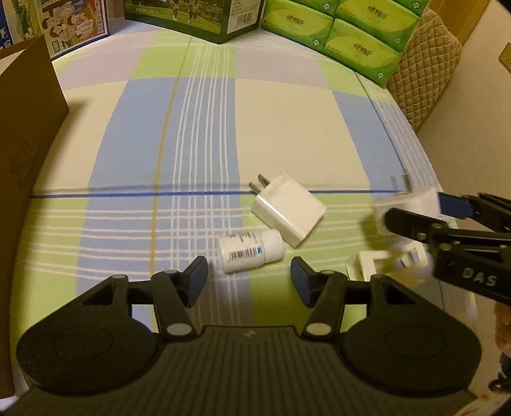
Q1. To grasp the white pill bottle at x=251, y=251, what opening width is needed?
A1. ~1.1 inches

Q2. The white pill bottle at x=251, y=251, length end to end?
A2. ~1.9 inches

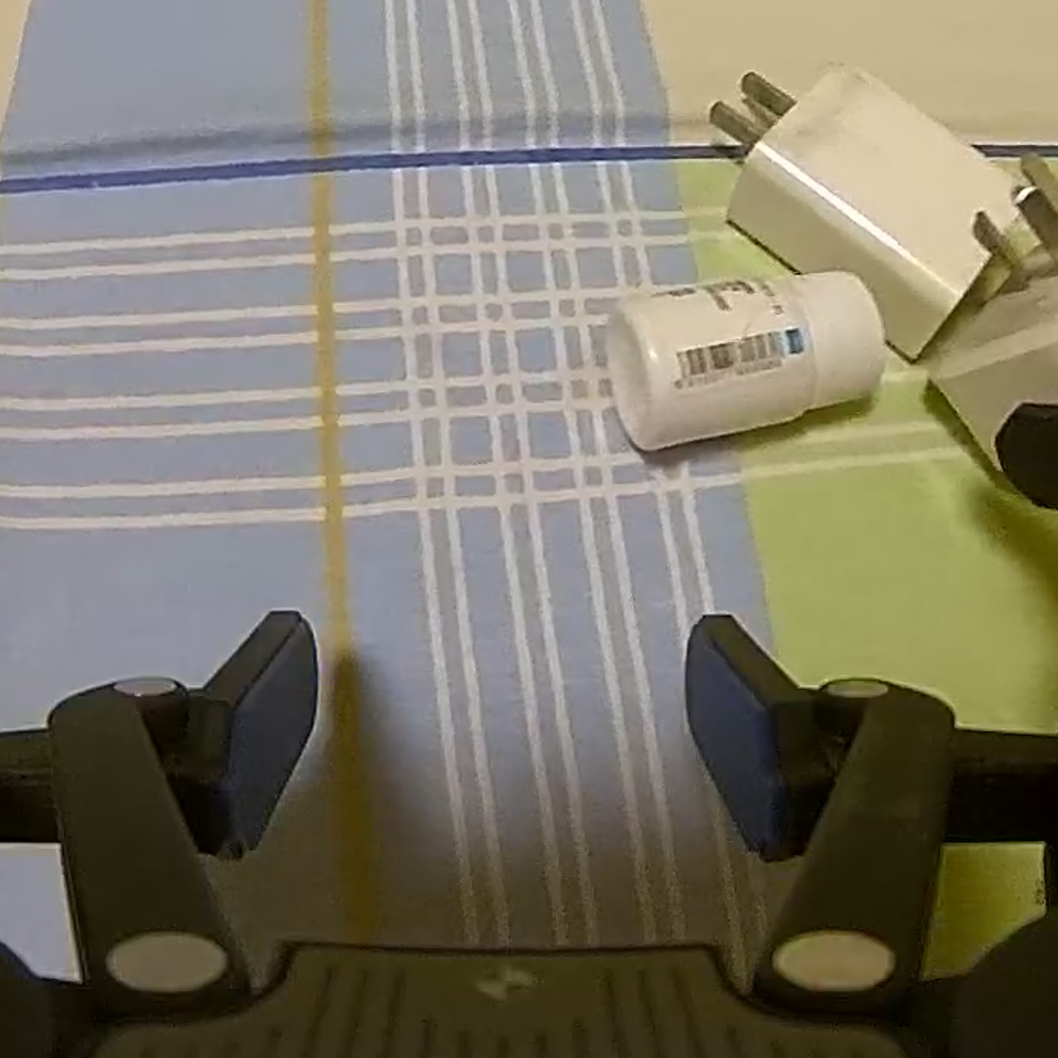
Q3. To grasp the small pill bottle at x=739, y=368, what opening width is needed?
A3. ~1.1 inches

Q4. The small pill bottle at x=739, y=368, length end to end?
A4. ~2.0 inches

